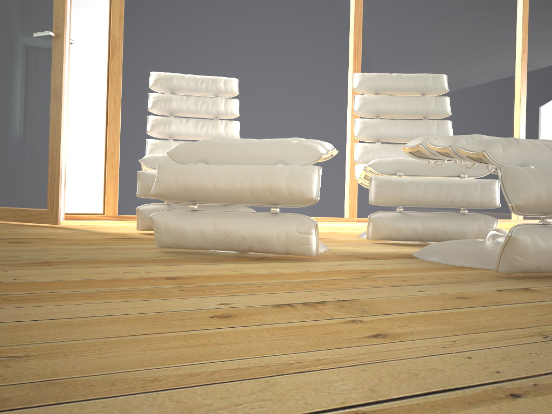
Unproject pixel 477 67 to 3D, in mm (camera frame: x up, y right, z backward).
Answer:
(1170, 1877, -4454)

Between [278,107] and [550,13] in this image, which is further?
[550,13]

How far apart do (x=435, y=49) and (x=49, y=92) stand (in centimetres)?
323

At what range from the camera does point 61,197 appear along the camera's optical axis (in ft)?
8.20

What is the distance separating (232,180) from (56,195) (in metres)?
1.40

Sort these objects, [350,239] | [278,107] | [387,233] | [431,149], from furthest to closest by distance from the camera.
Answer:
[278,107] > [350,239] > [387,233] > [431,149]

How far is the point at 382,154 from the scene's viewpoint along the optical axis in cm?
268

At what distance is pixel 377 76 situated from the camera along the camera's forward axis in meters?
2.87

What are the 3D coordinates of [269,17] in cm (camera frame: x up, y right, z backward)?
(134, -5, -367)

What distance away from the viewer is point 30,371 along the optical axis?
1.74 ft

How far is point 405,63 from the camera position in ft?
13.6

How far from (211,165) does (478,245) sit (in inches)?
36.5

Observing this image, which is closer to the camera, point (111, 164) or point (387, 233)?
point (387, 233)

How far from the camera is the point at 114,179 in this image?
3229mm

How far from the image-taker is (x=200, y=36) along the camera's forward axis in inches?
136

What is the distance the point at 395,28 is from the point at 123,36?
227cm

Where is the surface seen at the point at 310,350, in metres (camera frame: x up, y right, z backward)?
(-0.21, 0.05, -0.63)

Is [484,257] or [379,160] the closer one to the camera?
[484,257]

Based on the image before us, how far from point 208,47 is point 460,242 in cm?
248

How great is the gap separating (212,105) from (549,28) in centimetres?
380

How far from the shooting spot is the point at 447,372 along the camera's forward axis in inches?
22.3

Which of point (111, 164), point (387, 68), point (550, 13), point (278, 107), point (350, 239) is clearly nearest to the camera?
point (350, 239)

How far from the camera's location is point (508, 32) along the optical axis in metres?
4.60
